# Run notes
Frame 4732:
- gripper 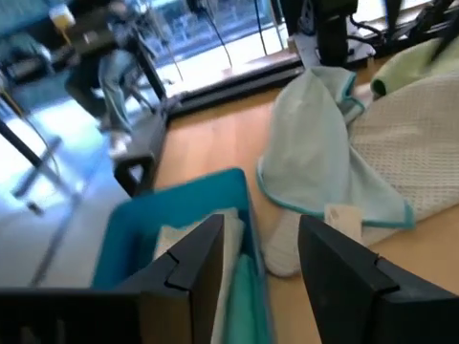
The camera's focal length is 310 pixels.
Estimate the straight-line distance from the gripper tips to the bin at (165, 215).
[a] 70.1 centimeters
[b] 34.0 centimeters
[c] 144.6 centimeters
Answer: b
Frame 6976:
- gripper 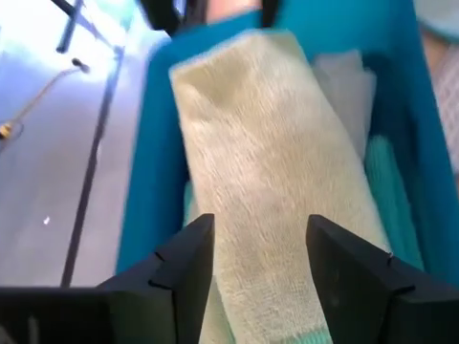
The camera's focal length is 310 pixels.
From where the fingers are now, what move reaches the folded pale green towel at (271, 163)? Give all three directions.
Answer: Right 1.0 centimeters / up 0.2 centimeters / forward 7.0 centimeters
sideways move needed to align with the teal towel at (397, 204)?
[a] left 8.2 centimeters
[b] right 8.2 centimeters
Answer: b
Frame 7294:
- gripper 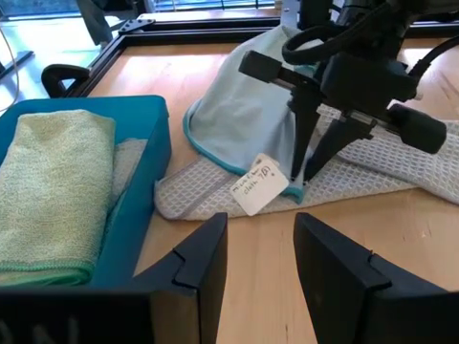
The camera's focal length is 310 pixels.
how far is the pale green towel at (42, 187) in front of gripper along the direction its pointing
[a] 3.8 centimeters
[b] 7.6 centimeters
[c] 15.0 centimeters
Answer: c
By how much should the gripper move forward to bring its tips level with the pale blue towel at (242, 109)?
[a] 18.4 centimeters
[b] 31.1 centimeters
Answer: b
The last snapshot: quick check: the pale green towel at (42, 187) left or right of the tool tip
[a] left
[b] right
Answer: a
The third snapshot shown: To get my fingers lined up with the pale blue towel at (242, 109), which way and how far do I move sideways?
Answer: Left 0.2 centimeters
